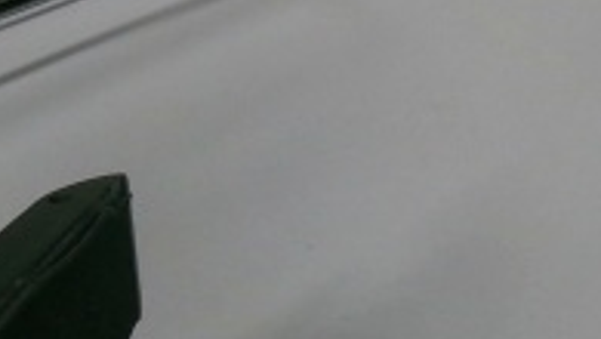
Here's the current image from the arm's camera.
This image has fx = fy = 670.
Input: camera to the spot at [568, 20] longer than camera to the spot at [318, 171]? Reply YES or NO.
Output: YES
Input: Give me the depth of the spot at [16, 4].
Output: 197 mm
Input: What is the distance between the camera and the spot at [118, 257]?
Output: 88 mm
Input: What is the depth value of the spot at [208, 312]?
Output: 142 mm
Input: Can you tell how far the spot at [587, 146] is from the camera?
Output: 168 mm
